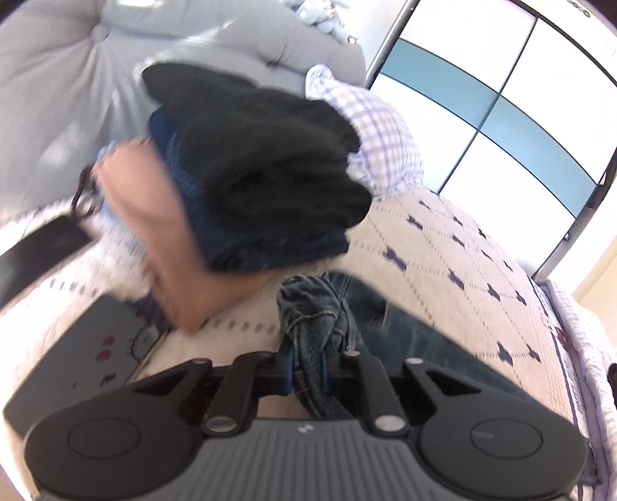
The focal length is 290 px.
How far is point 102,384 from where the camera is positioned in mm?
168

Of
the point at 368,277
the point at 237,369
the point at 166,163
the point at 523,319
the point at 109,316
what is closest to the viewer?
the point at 237,369

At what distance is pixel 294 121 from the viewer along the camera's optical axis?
20.7 centimetres

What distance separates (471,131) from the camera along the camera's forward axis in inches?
54.55

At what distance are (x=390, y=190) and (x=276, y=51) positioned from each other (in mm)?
503

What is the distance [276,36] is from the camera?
49.8 cm

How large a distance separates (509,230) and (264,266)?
1820 mm

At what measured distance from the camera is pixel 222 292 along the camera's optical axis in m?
0.257

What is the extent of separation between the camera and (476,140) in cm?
139.1

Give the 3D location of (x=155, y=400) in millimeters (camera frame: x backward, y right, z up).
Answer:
(-63, -39, -34)

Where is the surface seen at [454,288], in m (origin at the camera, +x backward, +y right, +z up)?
(-0.584, 0.334, -0.039)

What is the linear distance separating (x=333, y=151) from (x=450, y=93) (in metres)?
1.703

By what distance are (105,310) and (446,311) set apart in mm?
519

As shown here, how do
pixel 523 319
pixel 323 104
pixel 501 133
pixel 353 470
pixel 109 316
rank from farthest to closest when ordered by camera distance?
pixel 501 133, pixel 523 319, pixel 323 104, pixel 109 316, pixel 353 470

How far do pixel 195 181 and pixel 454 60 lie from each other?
1.908 metres

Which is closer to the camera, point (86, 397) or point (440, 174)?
point (86, 397)

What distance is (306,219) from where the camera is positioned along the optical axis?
0.265 m

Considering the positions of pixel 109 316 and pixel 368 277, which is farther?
pixel 368 277

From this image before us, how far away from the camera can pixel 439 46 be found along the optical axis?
1233 mm

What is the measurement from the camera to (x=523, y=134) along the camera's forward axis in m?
1.210

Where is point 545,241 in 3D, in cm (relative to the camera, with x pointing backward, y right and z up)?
(-137.4, 154.7, 19.1)

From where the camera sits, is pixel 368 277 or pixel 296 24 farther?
pixel 296 24

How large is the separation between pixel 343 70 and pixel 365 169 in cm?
44.2
